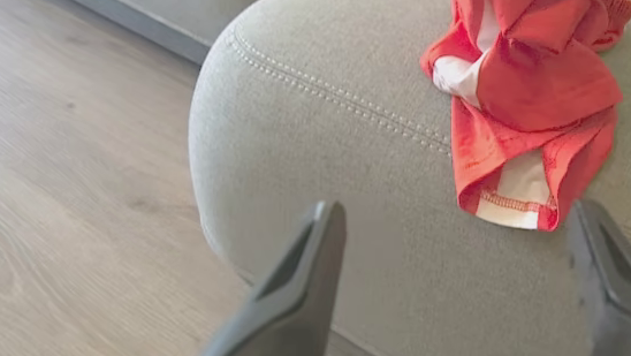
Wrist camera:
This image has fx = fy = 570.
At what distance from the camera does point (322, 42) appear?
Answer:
roughly 16.6 inches
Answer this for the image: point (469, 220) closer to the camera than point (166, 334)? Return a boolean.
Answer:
true
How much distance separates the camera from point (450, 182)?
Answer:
roughly 13.9 inches
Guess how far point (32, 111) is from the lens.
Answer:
roughly 35.2 inches
